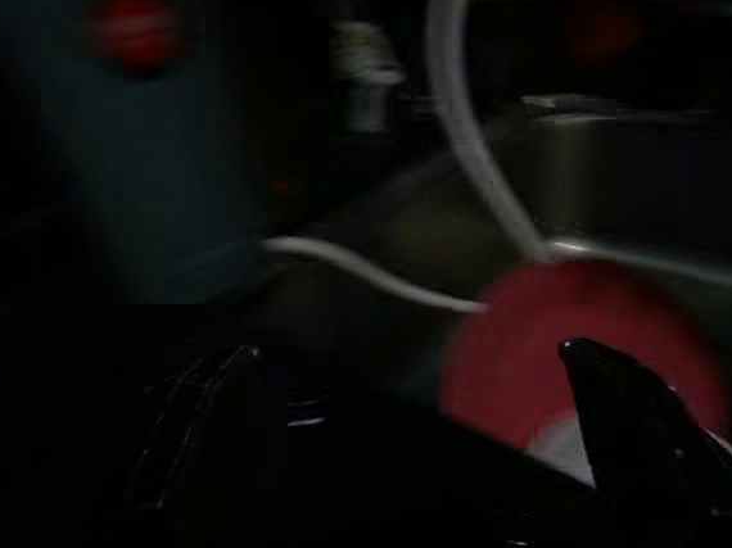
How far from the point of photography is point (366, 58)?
1.602ft

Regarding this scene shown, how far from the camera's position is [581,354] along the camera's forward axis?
103 mm

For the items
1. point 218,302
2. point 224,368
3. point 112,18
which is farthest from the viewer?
point 218,302

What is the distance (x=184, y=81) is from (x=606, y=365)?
10.30 inches

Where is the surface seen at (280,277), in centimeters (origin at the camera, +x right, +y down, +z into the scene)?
(-5.9, 0.3, 37.0)

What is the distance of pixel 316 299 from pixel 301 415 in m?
0.175

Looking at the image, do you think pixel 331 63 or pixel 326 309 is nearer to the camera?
pixel 326 309

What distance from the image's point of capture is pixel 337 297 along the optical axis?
0.402 m

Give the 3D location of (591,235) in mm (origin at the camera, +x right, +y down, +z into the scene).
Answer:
(279, -47, 638)

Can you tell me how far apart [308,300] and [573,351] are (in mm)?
292

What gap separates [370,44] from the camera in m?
0.486

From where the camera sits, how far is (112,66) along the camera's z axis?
255 mm

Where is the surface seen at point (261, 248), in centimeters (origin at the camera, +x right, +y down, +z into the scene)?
(-6.9, -1.7, 34.9)

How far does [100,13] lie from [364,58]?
0.283m

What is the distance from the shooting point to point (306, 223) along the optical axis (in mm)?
409

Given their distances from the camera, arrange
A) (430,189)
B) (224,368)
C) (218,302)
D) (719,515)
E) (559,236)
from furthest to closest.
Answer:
1. (559,236)
2. (430,189)
3. (218,302)
4. (224,368)
5. (719,515)

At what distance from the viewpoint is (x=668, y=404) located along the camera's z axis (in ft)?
0.259

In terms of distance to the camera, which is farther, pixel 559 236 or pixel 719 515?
pixel 559 236

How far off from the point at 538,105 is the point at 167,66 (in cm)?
48.5

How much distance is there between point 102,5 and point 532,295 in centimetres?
31.0

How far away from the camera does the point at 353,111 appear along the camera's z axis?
1.687ft

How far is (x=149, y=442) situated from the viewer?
0.246 ft

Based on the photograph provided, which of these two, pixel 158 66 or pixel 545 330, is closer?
pixel 158 66
